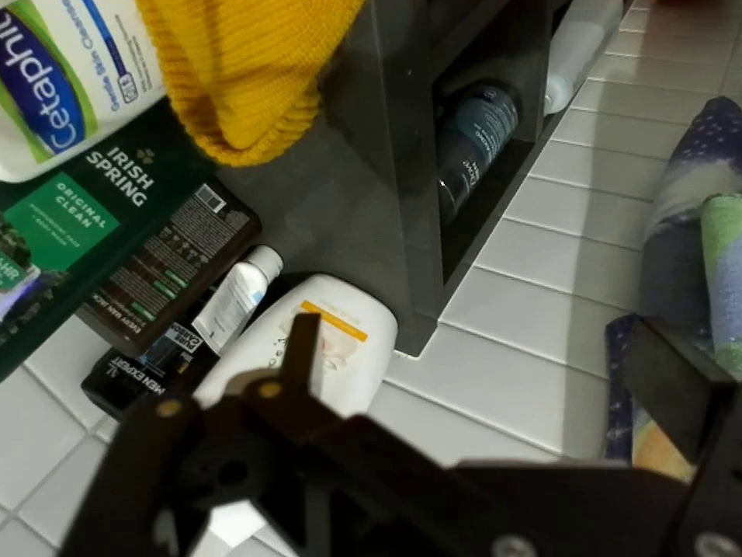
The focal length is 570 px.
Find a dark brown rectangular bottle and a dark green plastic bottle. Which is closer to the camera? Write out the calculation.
Dark brown rectangular bottle: pixel (177, 266), depth ≈ 40.1 cm
Dark green plastic bottle: pixel (22, 262), depth ≈ 30.9 cm
Comparison: 30.9 < 40.1
Closer to the camera: dark green plastic bottle
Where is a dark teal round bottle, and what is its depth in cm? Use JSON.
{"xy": [480, 138], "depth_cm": 55.4}
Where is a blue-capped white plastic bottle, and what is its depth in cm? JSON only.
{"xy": [32, 83], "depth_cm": 28.8}
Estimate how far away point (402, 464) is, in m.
0.087
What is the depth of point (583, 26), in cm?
68.6
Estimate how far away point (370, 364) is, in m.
0.427
